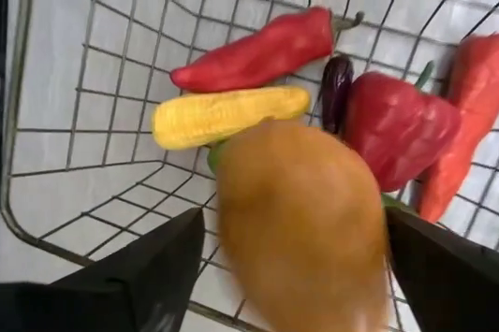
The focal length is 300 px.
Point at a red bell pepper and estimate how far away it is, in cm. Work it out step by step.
Pixel: (400, 126)
Opposite edges: (358, 76), (431, 163)
Apparent size = √((431 - 358)² + (163 - 76)²) = 114 px
Real size ≈ 7.2 cm
Depth = focal length · real size / apparent size = 300 · 7.2 / 114 = 18.9 cm
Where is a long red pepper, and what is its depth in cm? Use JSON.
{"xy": [254, 51], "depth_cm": 21.3}
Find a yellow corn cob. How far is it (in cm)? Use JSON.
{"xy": [228, 116], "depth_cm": 20.8}
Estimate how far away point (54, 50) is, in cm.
29.3
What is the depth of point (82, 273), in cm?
6.2
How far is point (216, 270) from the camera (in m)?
0.290
